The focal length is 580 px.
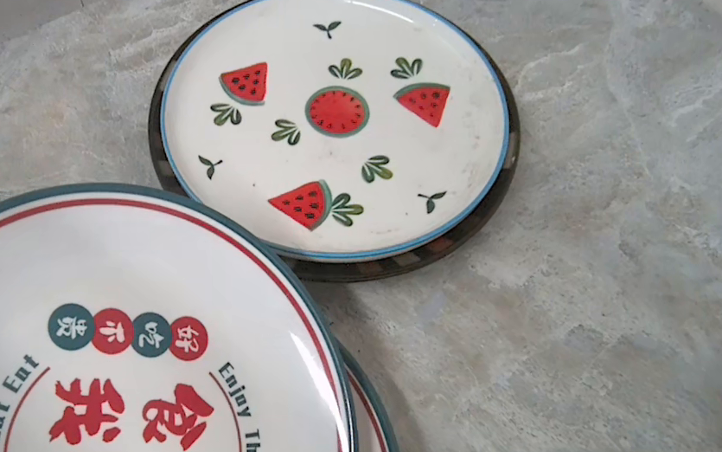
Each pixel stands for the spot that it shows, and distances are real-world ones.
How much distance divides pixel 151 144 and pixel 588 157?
0.901ft

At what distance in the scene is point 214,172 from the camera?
0.34 meters

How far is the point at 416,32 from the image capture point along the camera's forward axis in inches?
16.62

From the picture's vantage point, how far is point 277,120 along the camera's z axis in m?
0.37

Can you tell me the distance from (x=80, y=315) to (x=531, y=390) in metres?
0.23

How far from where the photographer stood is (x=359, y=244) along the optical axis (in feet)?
1.06

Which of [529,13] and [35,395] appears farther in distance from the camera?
[529,13]

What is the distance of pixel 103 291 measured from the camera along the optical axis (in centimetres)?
23.2

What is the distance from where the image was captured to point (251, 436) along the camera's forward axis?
0.24m

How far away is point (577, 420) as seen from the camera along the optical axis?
30.9cm

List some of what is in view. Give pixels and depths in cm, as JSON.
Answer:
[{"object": "dark plate", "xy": [355, 272], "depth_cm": 30.9}]

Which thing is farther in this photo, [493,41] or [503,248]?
[493,41]

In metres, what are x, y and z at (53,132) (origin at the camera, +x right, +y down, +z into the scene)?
(-0.209, -0.058, 0.372)

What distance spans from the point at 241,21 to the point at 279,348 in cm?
24.3

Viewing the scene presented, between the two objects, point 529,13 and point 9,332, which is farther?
point 529,13

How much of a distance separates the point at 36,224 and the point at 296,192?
0.15 m

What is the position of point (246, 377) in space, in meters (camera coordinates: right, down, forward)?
(-0.052, 0.063, 0.245)

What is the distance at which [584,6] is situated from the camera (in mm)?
495
